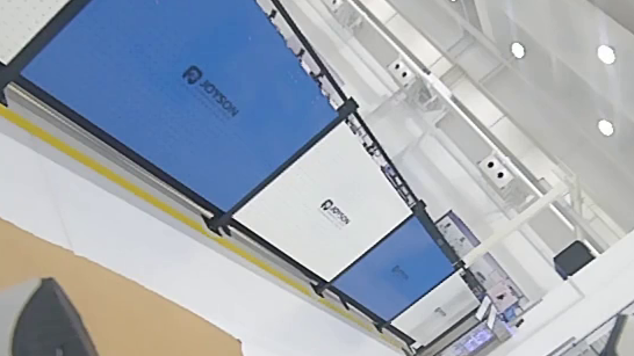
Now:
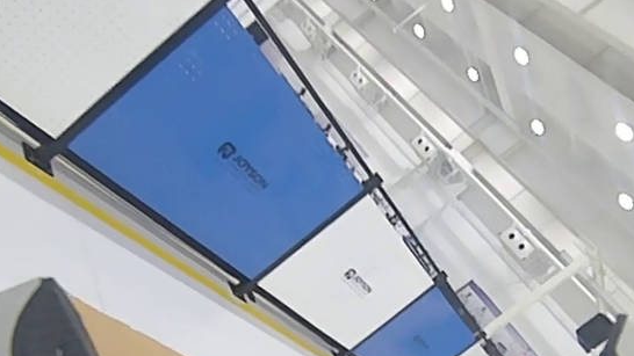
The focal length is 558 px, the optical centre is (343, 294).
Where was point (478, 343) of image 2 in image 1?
[457, 273]
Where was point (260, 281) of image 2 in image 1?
[235, 213]
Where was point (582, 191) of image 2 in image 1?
[561, 117]
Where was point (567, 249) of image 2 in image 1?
[546, 177]
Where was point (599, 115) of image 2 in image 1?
[582, 36]
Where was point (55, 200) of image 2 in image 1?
[10, 131]
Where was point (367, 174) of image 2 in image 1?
[342, 100]
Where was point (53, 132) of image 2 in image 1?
[4, 58]
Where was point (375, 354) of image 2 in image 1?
[354, 285]
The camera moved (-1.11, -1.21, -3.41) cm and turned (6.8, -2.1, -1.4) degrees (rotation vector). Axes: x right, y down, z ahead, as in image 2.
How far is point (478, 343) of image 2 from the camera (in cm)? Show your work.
In image 1: (457, 273)
Lens distortion: small
Corrected for the turn = (457, 273) rotated by (-6.8, 2.1, 1.4) degrees = (479, 343)
Shift in x = 479 − 478 = 1 px, too small to triangulate
Estimated depth ≈ 563.8 cm
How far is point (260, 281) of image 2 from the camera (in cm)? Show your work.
In image 1: (235, 213)
Lens distortion: small
Corrected for the turn = (235, 213) rotated by (-6.8, 2.1, 1.4) degrees = (258, 278)
Shift in y = 278 − 281 = -3 px, too small to triangulate
Estimated depth ≈ 362.9 cm
